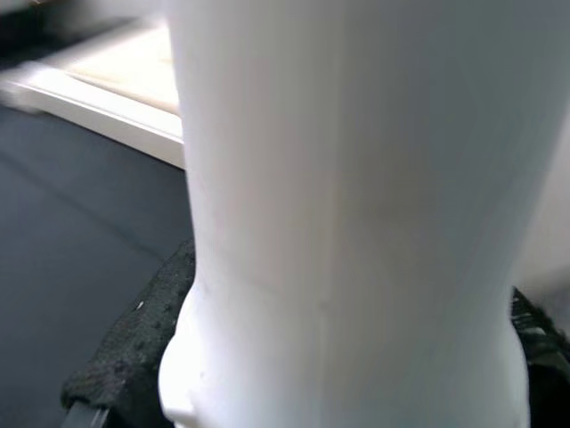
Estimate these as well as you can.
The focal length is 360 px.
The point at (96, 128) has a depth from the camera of 43.4 cm.
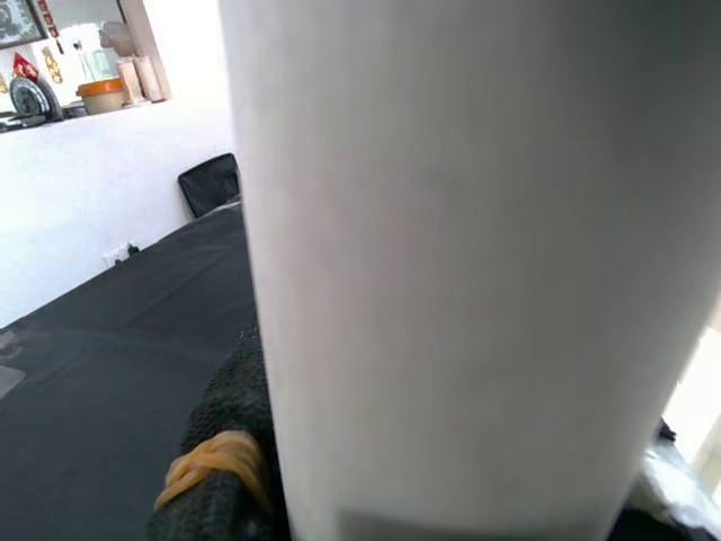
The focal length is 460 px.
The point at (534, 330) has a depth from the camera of 4.7 cm.
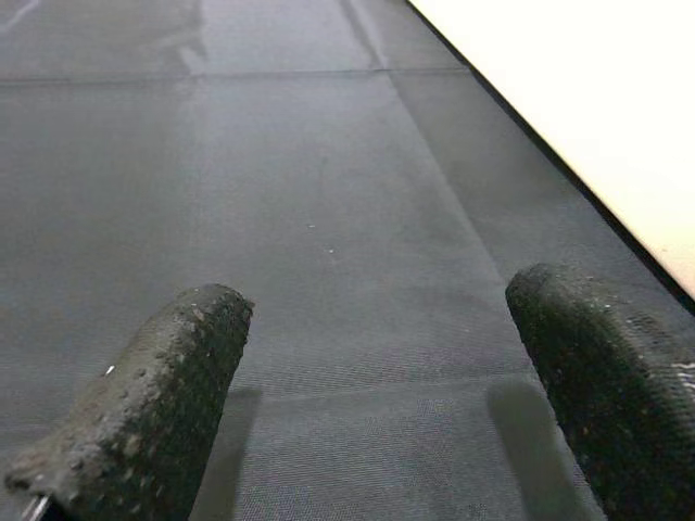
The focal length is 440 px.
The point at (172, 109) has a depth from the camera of 27.6 cm.
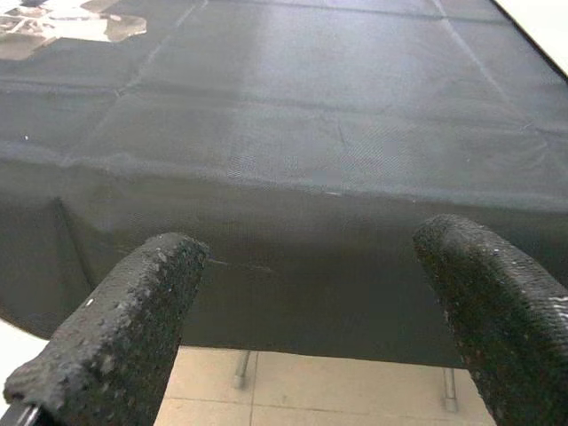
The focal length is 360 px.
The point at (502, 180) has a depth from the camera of 20.6 cm.
